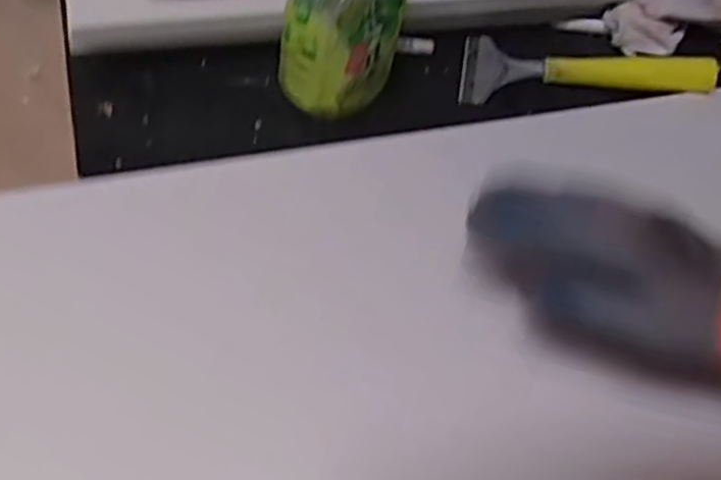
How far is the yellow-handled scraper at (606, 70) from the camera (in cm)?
68.6
